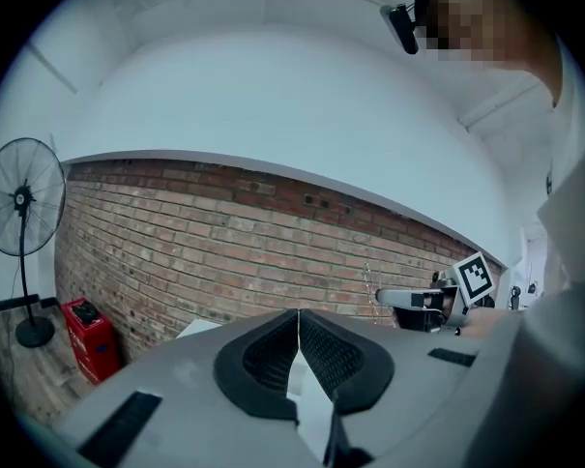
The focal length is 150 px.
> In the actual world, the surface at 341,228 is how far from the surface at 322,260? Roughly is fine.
I'd say 17 centimetres.
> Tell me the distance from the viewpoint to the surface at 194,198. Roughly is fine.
Close to 58 centimetres.
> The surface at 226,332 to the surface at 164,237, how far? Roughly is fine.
73 centimetres or so.
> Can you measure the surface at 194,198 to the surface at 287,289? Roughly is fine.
My estimate is 58 centimetres.
